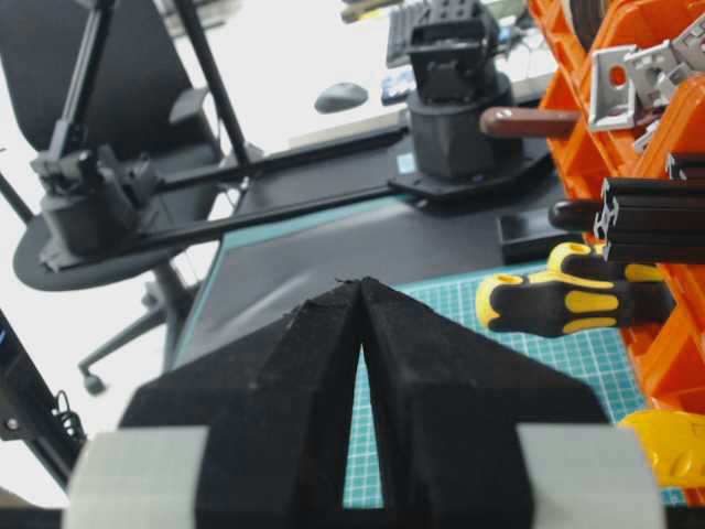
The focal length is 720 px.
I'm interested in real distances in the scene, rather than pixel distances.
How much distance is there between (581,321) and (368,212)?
442 millimetres

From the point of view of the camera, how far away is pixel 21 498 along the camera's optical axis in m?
0.492

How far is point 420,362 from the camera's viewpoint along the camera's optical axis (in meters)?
0.070

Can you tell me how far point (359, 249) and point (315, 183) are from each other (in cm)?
18.3

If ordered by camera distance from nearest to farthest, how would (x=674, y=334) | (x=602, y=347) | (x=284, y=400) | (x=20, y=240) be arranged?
(x=284, y=400)
(x=674, y=334)
(x=602, y=347)
(x=20, y=240)

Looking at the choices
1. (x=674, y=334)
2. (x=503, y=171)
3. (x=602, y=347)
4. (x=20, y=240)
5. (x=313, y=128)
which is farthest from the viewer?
(x=20, y=240)

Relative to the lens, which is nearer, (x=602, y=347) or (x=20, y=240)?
(x=602, y=347)

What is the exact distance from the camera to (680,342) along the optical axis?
0.306 m

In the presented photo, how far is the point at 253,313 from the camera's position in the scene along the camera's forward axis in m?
0.674

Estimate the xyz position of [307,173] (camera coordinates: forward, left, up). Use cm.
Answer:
(89.7, 5.1, 12.7)

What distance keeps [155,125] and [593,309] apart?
147.4 cm

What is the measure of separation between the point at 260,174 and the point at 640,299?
0.659m

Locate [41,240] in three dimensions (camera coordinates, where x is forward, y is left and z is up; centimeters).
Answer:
(145.0, 62.3, 6.9)

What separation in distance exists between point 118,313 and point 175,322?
306mm

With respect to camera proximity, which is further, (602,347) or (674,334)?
(602,347)

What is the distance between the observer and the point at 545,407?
60 mm

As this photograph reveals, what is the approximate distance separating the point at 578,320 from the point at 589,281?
2.0 cm

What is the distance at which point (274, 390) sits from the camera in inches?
2.56

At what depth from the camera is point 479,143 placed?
2.348 feet

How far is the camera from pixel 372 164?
0.867 m

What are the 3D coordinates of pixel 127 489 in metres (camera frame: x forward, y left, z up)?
(0.053, 0.016, -0.016)

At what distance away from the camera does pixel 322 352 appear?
3.14 inches

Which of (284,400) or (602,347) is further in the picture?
(602,347)
